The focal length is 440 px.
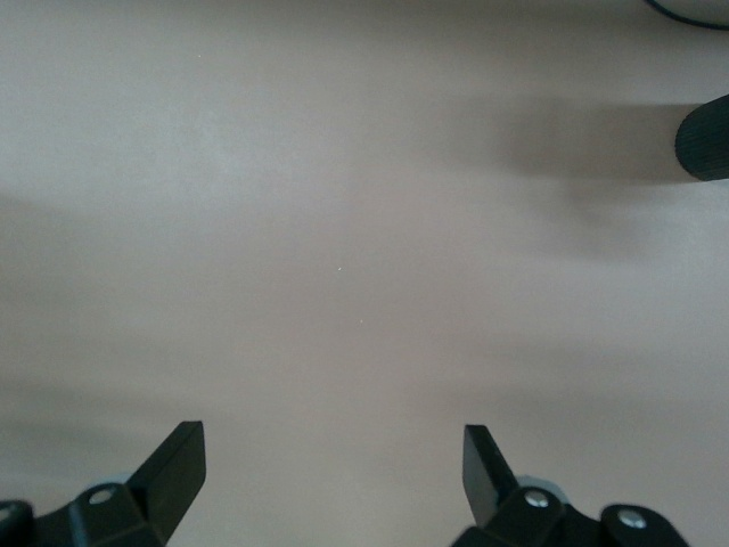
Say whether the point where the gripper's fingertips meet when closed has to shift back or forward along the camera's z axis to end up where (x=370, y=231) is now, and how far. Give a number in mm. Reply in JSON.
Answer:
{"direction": "forward", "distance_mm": 415}

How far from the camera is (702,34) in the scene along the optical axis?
532 millimetres

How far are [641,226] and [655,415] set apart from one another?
10.05 inches

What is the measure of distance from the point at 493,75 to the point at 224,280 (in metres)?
0.44

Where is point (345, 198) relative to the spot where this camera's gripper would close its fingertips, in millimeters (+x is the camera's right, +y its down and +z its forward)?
(-17, -159, 411)

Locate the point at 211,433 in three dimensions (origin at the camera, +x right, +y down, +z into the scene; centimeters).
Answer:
(-22.1, 22.5, 62.2)

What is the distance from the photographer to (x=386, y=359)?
0.60 m

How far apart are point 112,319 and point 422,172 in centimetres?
47.0

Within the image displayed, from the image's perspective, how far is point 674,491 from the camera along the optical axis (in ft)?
1.96

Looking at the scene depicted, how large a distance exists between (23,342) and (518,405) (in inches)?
27.54

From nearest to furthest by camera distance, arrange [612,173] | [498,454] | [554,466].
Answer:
[498,454], [612,173], [554,466]

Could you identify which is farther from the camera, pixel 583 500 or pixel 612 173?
pixel 583 500

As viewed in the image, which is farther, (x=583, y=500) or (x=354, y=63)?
(x=583, y=500)

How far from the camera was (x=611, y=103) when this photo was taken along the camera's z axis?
545mm

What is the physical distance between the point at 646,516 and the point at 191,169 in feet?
1.97

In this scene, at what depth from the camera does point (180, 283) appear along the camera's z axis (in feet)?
1.97

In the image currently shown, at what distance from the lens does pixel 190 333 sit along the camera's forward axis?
1.991ft

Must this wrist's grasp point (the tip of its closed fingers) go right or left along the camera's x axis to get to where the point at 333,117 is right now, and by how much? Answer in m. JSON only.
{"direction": "left", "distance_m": 0.033}

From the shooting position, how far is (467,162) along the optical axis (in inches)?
22.14

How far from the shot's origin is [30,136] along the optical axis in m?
0.59

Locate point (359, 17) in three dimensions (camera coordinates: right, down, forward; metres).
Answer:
(-0.010, -0.323, 0.549)

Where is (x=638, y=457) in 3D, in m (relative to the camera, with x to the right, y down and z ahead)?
(0.369, 0.248, 0.595)

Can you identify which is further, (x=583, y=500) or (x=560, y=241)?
(x=583, y=500)

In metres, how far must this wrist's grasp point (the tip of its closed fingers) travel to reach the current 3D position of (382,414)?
0.46

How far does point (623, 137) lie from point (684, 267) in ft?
0.61

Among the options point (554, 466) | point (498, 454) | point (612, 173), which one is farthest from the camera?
point (554, 466)

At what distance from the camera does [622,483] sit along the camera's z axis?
60.0 centimetres
